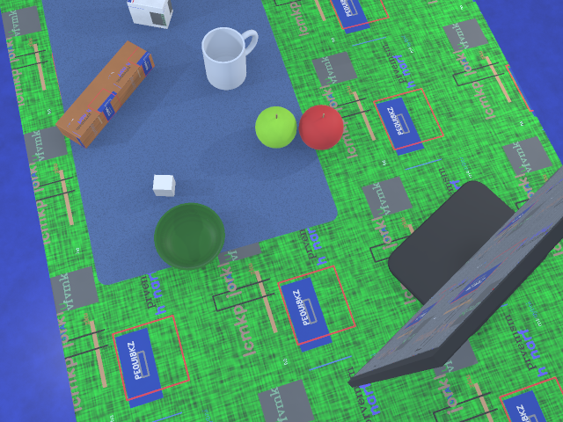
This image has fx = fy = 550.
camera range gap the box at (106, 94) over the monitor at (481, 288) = 0.510 meters
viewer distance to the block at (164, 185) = 0.863 meters
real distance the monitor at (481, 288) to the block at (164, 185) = 0.579 meters
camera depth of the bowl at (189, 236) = 0.862 meters
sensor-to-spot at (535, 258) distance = 0.350 meters
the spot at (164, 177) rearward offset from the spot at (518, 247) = 0.449 meters
